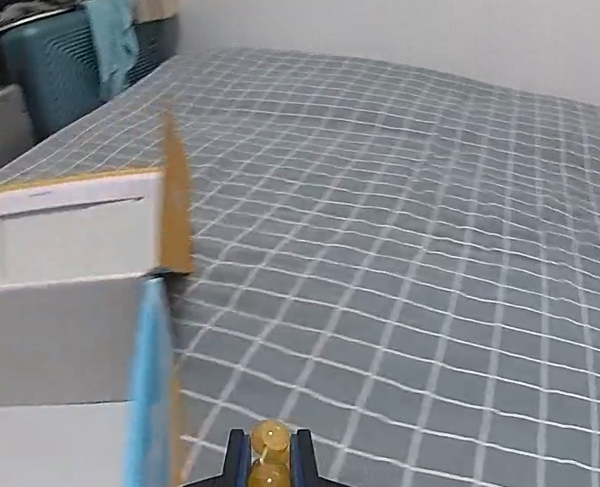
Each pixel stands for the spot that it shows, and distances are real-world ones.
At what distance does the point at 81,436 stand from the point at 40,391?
0.052 m

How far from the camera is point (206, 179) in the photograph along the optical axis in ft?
2.355

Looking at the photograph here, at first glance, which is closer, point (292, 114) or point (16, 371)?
point (16, 371)

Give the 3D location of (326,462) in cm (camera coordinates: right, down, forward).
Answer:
(2.0, 15.1, 31.1)

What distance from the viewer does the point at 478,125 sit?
34.91 inches

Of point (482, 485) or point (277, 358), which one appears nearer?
point (482, 485)

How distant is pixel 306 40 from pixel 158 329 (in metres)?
1.071

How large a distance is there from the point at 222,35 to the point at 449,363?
113.2cm

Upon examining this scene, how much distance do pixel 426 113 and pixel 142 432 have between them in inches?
33.82

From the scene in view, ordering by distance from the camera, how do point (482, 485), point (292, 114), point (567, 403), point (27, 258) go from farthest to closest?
point (292, 114) > point (27, 258) > point (567, 403) > point (482, 485)

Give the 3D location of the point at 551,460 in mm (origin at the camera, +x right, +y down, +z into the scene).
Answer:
(195, 156, 307)

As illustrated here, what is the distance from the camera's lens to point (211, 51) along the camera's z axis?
1.217m

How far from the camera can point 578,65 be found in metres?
0.940

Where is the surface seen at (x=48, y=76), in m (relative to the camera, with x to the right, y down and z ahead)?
(-0.534, -0.388, 0.920)

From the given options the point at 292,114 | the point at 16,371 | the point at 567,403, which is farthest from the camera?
the point at 292,114

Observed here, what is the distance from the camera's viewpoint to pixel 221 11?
1.203 m

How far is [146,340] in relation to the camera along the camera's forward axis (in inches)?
9.78

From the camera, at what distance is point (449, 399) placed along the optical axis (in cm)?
36.3

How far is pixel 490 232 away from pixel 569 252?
0.113 meters

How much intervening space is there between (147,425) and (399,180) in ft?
1.911

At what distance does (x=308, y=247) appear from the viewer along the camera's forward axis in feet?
1.831

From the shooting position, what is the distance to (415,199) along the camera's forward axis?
0.668 metres

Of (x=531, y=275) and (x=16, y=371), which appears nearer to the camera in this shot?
(x=16, y=371)
